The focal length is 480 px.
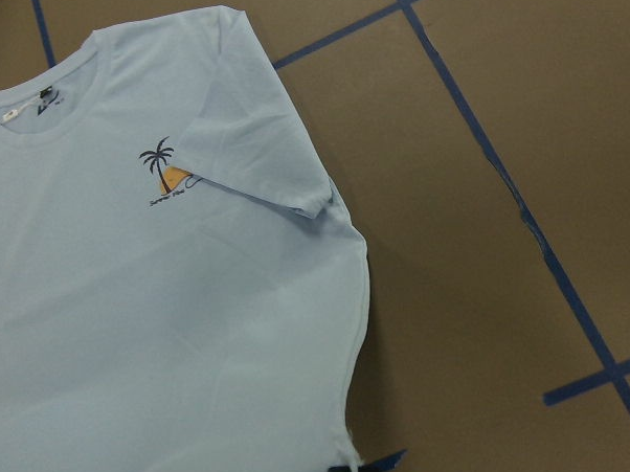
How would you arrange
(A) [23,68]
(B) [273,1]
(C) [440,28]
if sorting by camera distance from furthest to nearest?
1. (A) [23,68]
2. (B) [273,1]
3. (C) [440,28]

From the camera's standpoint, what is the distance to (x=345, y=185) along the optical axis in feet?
1.548

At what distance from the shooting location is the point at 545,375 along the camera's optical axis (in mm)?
395

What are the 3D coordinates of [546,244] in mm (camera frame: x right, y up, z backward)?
(200, -7, -419)

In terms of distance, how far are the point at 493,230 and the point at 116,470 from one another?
407 millimetres

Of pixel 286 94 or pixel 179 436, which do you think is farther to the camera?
pixel 286 94

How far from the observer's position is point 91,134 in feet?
1.795

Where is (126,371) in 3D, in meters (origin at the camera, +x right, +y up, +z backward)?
(-0.182, -0.130, -0.467)

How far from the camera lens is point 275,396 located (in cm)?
43.1

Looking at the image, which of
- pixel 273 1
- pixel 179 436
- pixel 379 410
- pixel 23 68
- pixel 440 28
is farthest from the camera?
pixel 23 68

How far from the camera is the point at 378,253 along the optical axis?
44.8 cm

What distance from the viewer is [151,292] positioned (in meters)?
0.483

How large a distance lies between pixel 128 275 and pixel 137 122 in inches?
6.82

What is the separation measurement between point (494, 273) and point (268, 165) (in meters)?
0.239

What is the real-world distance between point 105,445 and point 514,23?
56.5cm

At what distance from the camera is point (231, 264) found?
1.552 ft

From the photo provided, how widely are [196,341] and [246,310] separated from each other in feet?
0.186

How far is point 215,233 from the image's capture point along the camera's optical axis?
1.590 ft

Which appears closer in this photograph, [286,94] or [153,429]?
[153,429]

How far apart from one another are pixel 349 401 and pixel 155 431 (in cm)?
18.3

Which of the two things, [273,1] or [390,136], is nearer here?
[390,136]

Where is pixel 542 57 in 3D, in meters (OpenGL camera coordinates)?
(0.217, 0.171, -0.460)

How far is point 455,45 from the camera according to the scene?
48.2cm
